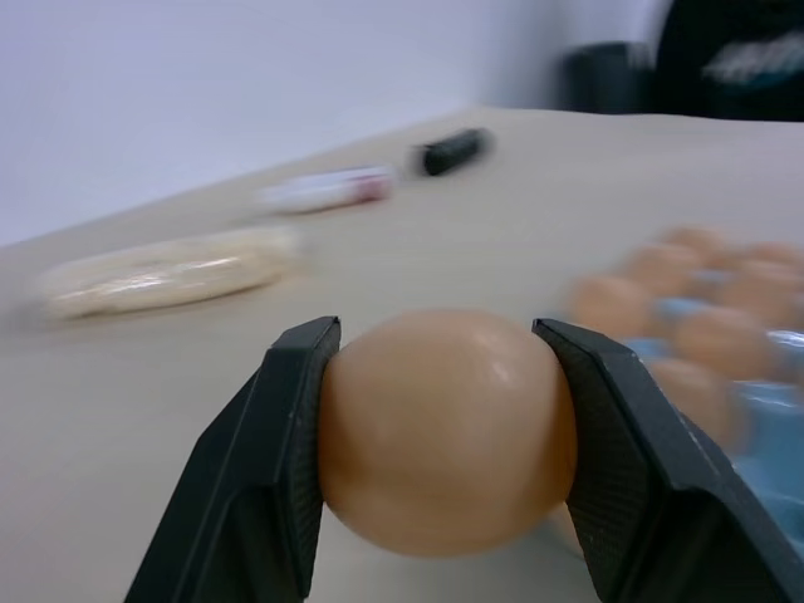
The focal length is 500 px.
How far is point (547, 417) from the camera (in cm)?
7.8
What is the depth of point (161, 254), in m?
0.384
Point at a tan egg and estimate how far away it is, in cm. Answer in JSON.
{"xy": [447, 446], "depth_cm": 7.3}
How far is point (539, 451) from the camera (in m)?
0.076
